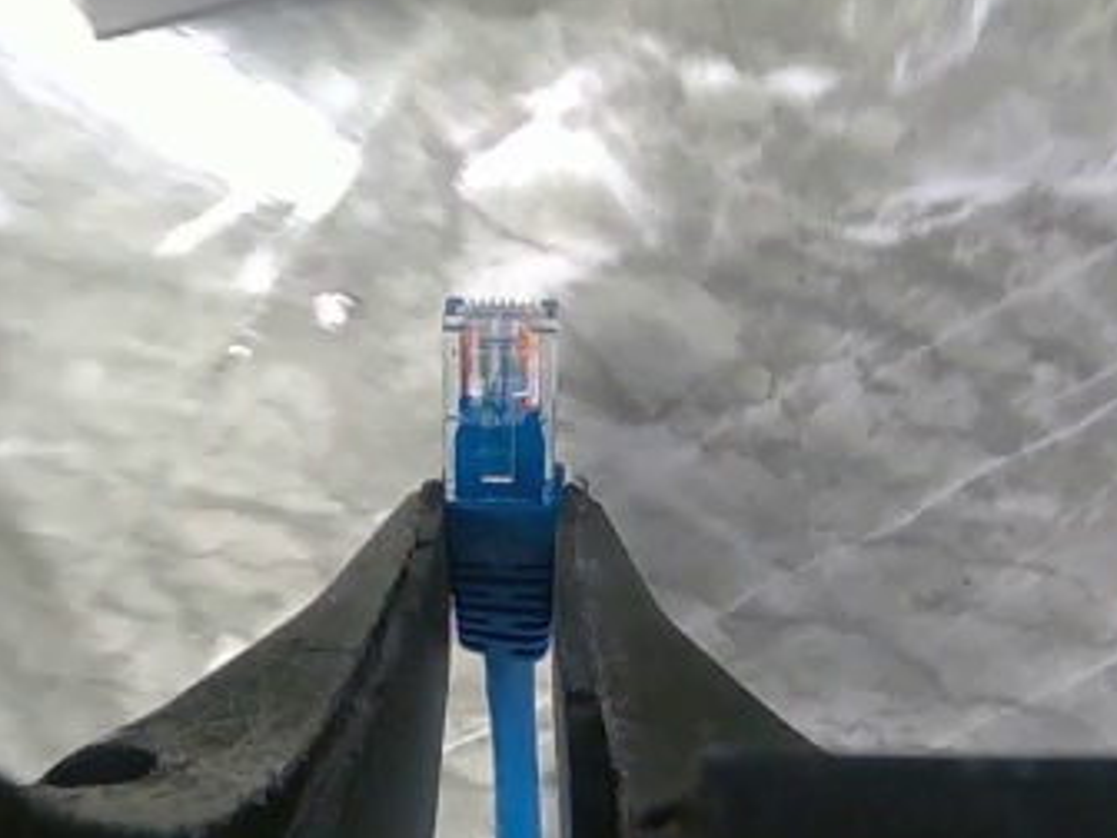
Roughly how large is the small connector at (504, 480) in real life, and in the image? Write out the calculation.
Actual span: about 3.9 cm
Edge pixels: (501, 303), (507, 649)
Span in pixels = sqrt((507 - 501)^2 + (649 - 303)^2) = 346 px
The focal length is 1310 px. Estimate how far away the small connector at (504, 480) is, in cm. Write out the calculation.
Depth = focal length * actual span / span in pixels = 1310 * 3.9 / 346 = 14.8 cm
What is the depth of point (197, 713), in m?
0.09
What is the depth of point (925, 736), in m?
0.19
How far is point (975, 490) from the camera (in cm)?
17.2
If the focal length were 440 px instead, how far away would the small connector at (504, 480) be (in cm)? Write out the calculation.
Depth = focal length * actual span / span in pixels = 440 * 3.9 / 346 = 5.0 cm
